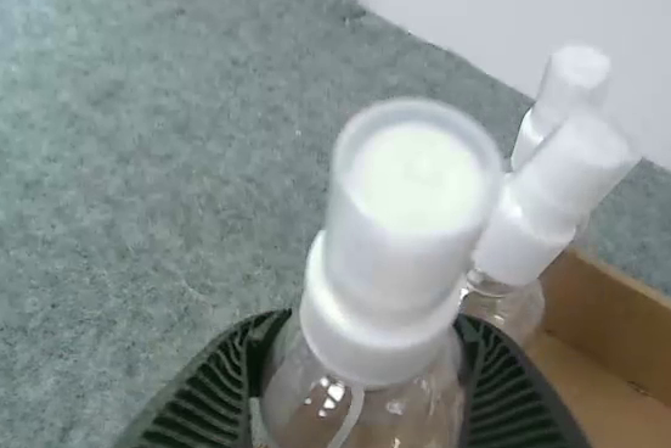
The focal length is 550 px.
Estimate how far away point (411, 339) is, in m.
0.090
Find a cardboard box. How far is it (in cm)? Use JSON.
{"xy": [657, 384], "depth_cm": 25.1}
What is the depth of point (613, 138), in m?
0.147
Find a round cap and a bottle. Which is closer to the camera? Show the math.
Round cap: pixel (576, 77), depth: about 17.8 cm
Bottle: pixel (581, 162), depth: about 14.7 cm
Compare the depths: 14.7 < 17.8
Closer: bottle
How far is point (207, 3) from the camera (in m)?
0.494
